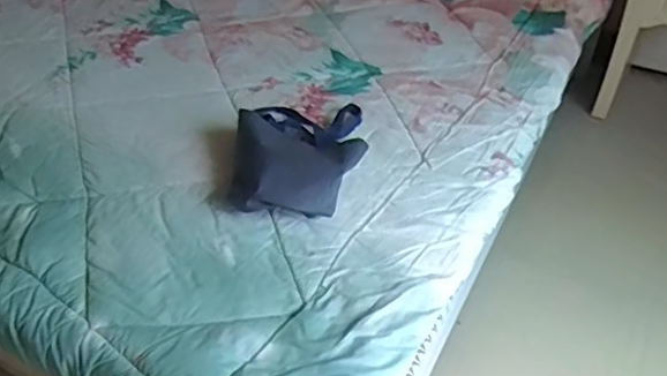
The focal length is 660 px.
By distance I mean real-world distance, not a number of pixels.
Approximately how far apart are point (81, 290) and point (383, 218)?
0.59m

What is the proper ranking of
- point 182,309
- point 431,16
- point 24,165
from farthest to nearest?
1. point 431,16
2. point 24,165
3. point 182,309

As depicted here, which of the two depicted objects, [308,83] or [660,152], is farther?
[660,152]

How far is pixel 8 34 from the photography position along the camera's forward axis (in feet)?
6.03

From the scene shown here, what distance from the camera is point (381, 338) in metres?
1.08

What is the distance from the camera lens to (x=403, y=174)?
4.581ft

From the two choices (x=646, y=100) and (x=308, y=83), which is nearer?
(x=308, y=83)

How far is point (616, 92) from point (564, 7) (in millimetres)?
538

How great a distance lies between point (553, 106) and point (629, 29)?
675 millimetres

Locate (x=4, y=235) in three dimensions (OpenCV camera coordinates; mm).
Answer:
(-664, 97, 1262)

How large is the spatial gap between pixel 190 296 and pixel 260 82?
28.01 inches

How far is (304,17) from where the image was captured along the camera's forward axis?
6.246 ft

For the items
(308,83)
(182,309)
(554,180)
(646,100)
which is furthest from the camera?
(554,180)

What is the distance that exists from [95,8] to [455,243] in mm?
1363

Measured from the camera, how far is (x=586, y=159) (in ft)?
7.93

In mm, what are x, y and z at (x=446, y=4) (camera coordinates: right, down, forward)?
(319, -528, 1928)

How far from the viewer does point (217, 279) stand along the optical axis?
1180 millimetres

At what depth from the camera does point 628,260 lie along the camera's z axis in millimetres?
2317

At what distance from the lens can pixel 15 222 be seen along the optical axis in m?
1.29

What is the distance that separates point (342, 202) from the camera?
133.0cm

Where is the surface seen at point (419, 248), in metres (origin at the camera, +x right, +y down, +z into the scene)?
(0.158, 0.113, 1.241)

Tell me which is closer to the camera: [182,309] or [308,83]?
[182,309]

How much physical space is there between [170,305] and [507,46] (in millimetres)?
1117
